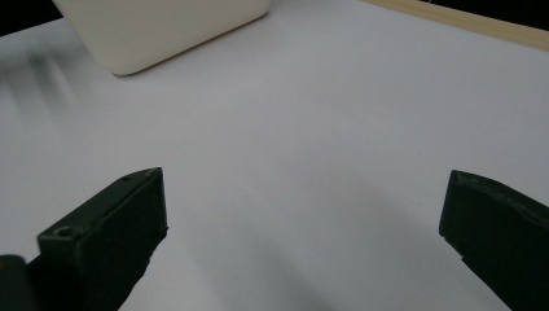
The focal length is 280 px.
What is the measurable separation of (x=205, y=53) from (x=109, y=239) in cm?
32.4

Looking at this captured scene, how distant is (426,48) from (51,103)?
420mm

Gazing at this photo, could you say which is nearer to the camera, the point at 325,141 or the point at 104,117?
the point at 325,141

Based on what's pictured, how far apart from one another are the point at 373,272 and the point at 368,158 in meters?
0.085

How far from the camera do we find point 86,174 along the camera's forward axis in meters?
0.237

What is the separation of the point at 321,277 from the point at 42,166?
10.11 inches

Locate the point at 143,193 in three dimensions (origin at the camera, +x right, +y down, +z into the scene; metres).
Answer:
(-0.037, 0.011, 0.078)

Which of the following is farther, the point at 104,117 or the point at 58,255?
the point at 104,117

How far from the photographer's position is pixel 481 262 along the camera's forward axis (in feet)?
0.246

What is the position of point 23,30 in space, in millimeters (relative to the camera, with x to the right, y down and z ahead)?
(-413, -206, 463)

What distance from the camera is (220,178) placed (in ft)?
0.711

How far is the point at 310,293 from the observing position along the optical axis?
15.6 centimetres

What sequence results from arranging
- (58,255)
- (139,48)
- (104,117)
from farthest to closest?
(139,48)
(104,117)
(58,255)

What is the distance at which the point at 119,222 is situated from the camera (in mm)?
68

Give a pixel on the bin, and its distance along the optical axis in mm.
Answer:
(165, 30), 317 mm

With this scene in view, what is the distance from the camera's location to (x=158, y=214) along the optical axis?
8.6 cm

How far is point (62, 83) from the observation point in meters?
0.339

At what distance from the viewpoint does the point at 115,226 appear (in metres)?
0.066
